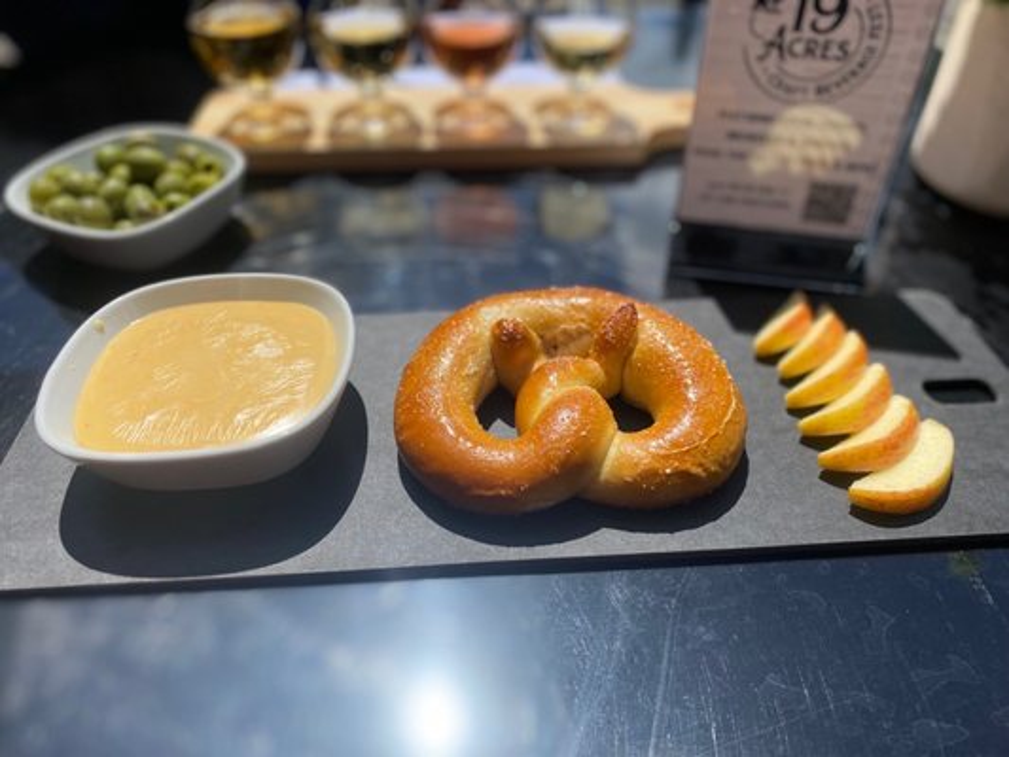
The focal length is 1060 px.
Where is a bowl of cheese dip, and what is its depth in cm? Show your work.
Pixel: (201, 381)
Edges: (38, 422), (353, 339)
Apparent span = √((353 − 38)² + (422 − 339)²) = 326 px
True span ≈ 12.5 cm
Depth = focal length × true span ÷ apparent span = 1060 × 12.5 ÷ 326 = 40.6 cm
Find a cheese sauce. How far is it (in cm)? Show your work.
Pixel: (207, 377)
Edges: (76, 411), (336, 343)
Apparent span = √((336 − 76)² + (411 − 343)²) = 269 px
True span ≈ 10.4 cm
Depth = focal length × true span ÷ apparent span = 1060 × 10.4 ÷ 269 = 41.0 cm
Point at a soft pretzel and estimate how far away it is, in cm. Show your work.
Pixel: (568, 405)
Edges: (398, 402), (743, 409)
Apparent span = √((743 − 398)² + (409 − 402)²) = 345 px
True span ≈ 13.3 cm
Depth = focal length × true span ÷ apparent span = 1060 × 13.3 ÷ 345 = 40.9 cm
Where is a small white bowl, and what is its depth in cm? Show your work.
Pixel: (190, 460)
Edges: (35, 422), (353, 347)
Apparent span = √((353 − 35)² + (422 − 347)²) = 327 px
True span ≈ 12.0 cm
Depth = focal length × true span ÷ apparent span = 1060 × 12.0 ÷ 327 = 38.9 cm
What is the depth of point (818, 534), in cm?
39.2
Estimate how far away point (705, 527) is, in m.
0.394
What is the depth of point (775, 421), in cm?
44.0
